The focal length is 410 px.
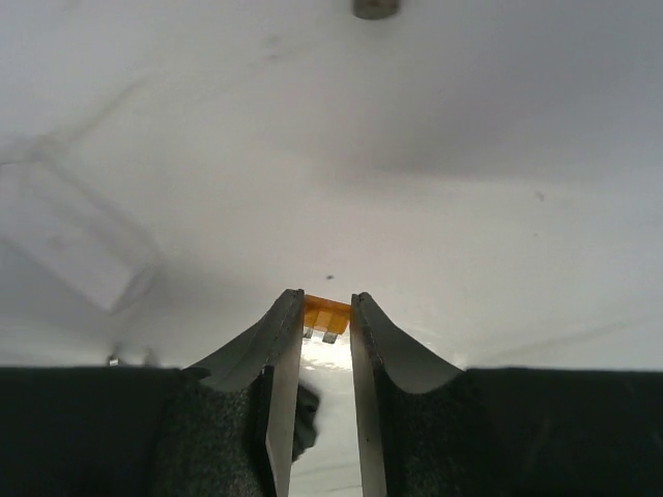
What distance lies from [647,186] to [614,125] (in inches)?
1.26

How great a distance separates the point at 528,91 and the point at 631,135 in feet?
0.158

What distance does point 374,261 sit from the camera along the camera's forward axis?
0.693ft

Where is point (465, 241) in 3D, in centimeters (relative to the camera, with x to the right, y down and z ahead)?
(6.5, -0.5, 20.1)

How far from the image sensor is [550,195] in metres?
0.188

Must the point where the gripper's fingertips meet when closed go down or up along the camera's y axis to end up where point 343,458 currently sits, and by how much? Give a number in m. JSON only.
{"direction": "down", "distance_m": 0.111}

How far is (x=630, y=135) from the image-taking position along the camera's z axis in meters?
0.175

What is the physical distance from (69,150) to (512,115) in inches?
9.00

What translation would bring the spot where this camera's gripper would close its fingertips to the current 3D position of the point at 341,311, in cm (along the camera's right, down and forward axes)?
(0.8, 0.5, 0.7)

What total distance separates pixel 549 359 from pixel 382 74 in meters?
0.167

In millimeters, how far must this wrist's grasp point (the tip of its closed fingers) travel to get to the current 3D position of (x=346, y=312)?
13

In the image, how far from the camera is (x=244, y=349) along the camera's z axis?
89mm

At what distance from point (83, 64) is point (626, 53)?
25.3 cm

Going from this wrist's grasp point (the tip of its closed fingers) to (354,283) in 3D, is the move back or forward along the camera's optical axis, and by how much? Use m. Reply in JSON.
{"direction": "forward", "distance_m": 0.068}

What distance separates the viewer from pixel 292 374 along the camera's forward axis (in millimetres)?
107

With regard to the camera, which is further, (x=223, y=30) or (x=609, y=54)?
(x=223, y=30)

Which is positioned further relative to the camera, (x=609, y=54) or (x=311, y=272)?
(x=311, y=272)

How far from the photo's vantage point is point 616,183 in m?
0.182

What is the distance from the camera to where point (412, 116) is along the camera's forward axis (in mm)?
188

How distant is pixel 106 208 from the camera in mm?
228

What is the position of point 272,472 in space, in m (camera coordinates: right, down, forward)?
(-0.011, 0.040, 0.073)

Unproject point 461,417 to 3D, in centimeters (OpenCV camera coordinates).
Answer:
(1.2, 1.5, 3.8)

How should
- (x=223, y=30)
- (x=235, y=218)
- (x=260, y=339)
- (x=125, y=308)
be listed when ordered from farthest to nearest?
(x=125, y=308) → (x=235, y=218) → (x=223, y=30) → (x=260, y=339)

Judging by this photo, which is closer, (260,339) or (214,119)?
(260,339)

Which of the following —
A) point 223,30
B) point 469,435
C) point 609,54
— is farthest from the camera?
point 223,30

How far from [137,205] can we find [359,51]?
143mm

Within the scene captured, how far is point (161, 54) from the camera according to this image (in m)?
0.198
